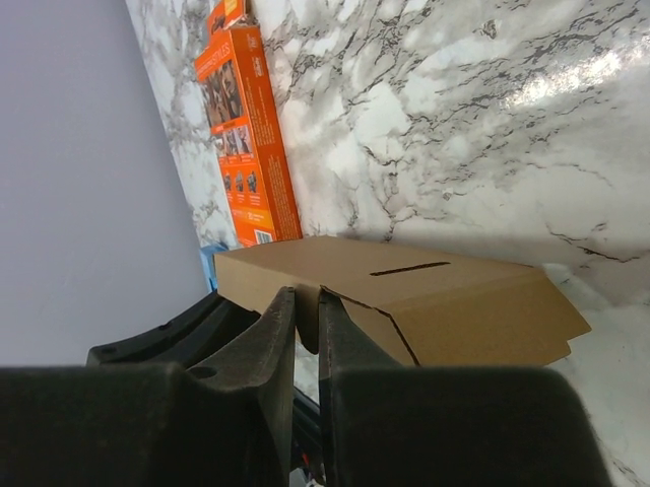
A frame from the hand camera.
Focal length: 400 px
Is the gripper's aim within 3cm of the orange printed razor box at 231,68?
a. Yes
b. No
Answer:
b. No
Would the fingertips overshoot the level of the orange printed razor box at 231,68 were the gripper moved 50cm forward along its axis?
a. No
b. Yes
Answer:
b. Yes
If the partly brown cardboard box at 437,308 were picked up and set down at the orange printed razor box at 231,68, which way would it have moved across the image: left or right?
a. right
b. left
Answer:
b. left
